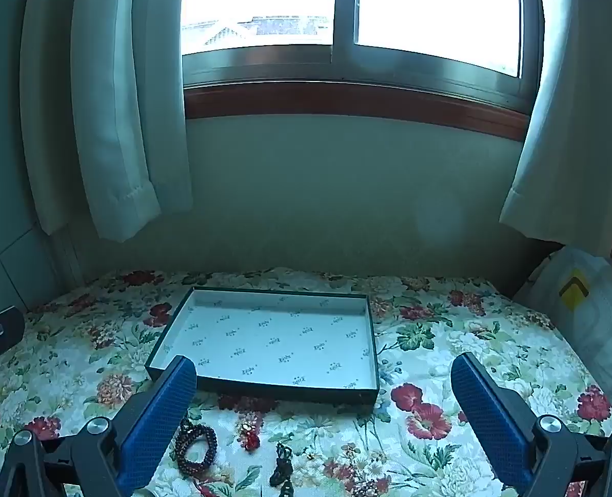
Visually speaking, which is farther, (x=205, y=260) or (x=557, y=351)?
(x=205, y=260)

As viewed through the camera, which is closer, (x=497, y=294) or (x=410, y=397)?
(x=410, y=397)

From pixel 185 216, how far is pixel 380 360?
1.792 feet

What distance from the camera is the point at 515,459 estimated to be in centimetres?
5.8

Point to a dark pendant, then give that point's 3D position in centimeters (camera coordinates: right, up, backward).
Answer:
(282, 466), at (-2.9, -24.4, -29.2)

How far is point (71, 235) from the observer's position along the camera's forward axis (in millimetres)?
745

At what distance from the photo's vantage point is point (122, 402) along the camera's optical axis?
0.362 m

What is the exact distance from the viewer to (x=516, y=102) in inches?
25.46

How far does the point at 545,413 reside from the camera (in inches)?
12.47

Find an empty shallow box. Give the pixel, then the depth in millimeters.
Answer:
[269,338], 497 millimeters

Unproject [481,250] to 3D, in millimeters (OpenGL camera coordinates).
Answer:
(462, 2, -742)

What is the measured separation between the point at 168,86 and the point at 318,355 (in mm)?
554

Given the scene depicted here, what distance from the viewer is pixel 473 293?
0.631m

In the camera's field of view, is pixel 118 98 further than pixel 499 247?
No

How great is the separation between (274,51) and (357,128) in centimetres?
31.0

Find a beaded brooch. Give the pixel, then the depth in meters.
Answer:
(363,492), 0.255 meters

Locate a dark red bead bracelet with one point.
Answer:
[197,443]

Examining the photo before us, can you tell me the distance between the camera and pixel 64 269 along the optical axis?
0.759m

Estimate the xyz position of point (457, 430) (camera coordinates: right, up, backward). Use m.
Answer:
(0.196, -0.235, -0.326)

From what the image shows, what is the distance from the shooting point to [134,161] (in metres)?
0.501

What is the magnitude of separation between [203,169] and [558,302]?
0.884m
